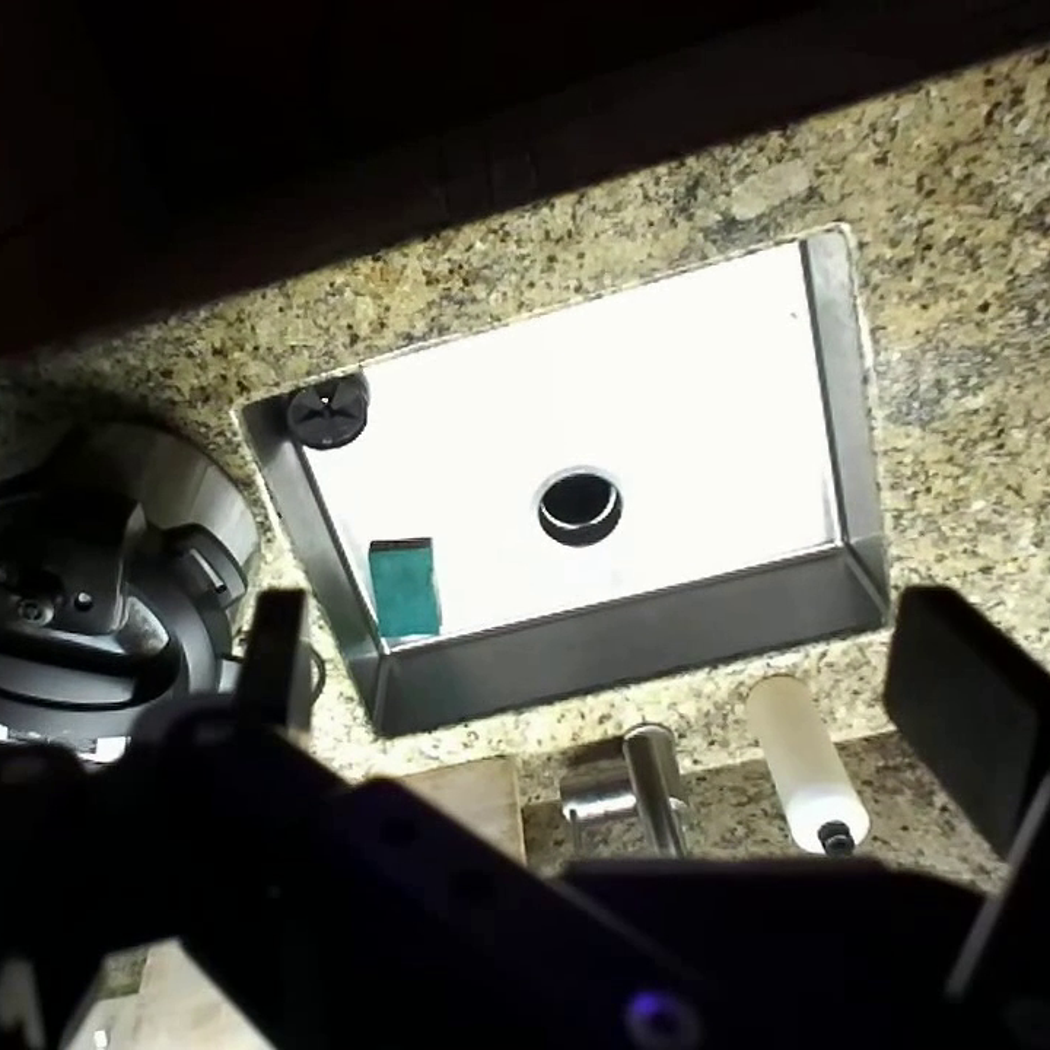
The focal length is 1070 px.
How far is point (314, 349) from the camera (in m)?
0.891
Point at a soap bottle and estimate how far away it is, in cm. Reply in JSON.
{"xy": [804, 759], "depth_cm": 94.1}
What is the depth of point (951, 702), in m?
0.143
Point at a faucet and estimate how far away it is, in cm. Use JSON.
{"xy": [652, 775], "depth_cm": 80.6}
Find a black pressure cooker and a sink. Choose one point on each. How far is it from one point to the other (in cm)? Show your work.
Black pressure cooker: at (79, 613), depth ≈ 72.8 cm
Sink: at (633, 643), depth ≈ 110.7 cm
Offset in the image plane ≈ 46.2 cm
Depth offset = 110.7 − 72.8 = 37.9 cm
Distance = √(offset in the image plane² + depth offset²) = √(46.2² + 37.9²) = 59.8 cm
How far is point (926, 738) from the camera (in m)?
0.150
